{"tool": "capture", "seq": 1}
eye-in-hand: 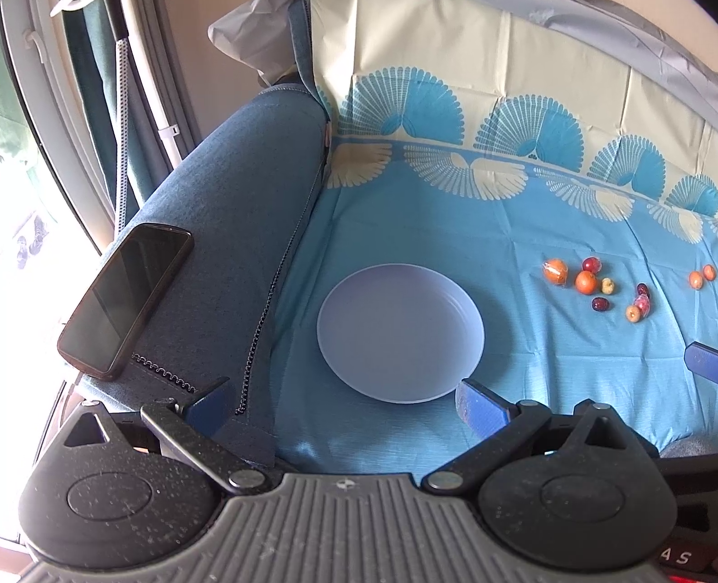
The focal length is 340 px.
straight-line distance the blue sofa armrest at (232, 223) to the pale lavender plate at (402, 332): 237 millimeters
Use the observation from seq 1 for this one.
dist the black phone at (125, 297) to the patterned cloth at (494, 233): 537 millimeters
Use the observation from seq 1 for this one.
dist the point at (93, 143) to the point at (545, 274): 1060 millimeters
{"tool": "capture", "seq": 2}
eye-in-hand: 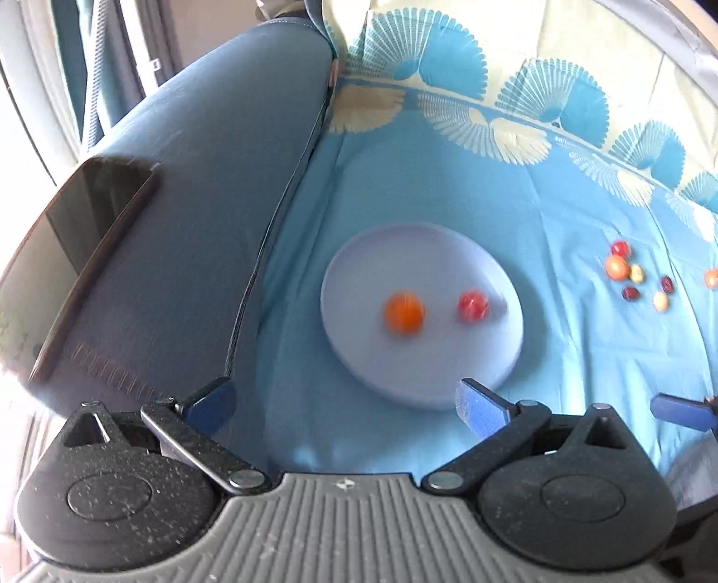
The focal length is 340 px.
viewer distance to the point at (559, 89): 493 millimeters
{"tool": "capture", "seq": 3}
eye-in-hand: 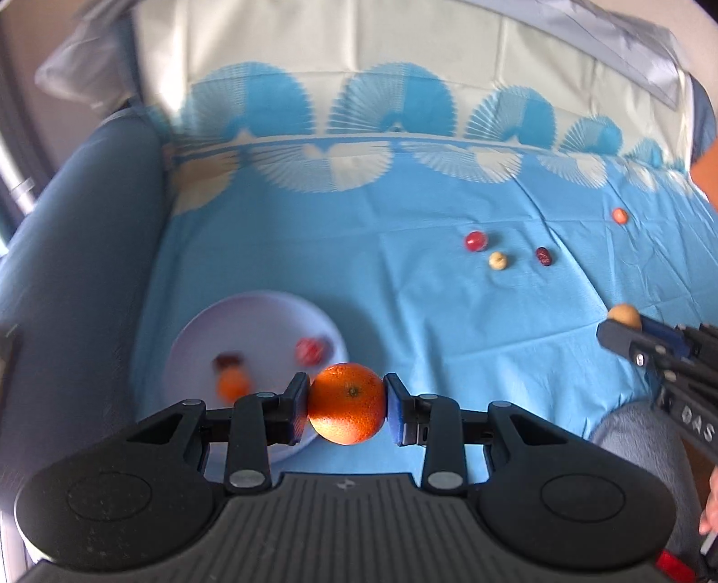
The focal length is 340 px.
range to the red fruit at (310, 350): 350 millimeters
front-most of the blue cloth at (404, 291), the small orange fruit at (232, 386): the small orange fruit
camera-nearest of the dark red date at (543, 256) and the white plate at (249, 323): the white plate
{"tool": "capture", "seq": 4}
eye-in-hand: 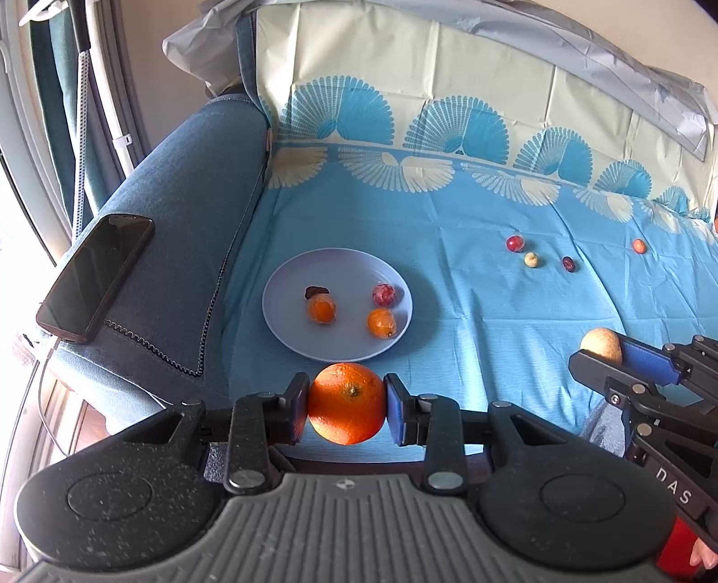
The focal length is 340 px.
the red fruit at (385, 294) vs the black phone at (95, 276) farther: the red fruit
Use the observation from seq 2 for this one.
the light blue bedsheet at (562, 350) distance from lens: 321 millimeters
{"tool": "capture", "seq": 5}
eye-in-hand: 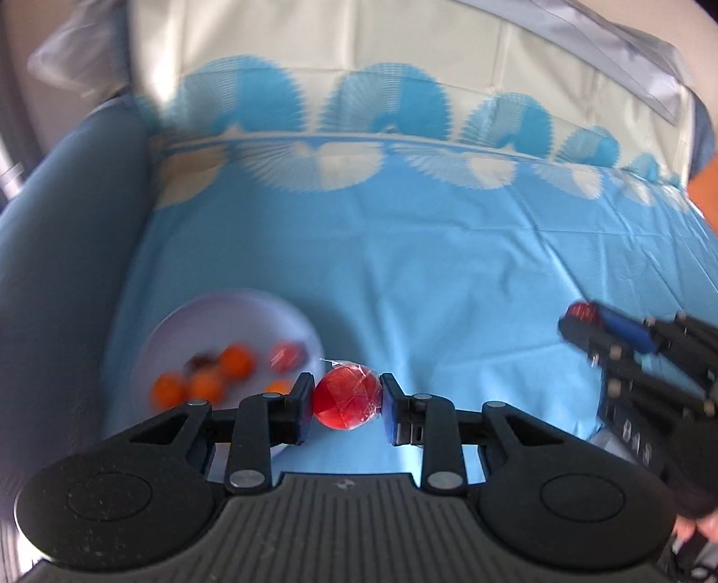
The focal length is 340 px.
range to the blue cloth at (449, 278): 448 millimeters
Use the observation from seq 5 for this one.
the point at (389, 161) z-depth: 612 millimeters
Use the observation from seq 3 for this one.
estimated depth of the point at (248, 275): 441 millimeters
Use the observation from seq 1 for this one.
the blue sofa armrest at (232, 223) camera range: 351 millimeters
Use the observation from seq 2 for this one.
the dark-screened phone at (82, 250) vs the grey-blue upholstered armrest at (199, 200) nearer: the dark-screened phone
